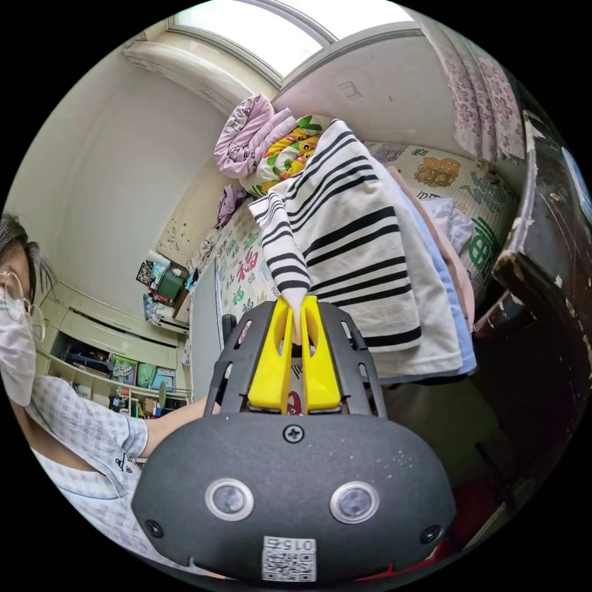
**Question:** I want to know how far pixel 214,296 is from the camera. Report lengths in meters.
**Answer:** 1.150

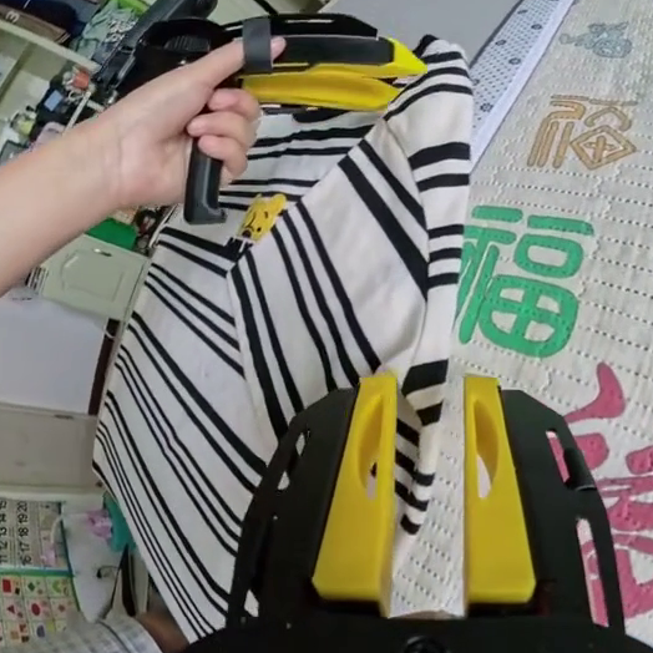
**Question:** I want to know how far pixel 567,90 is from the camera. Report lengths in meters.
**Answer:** 0.181

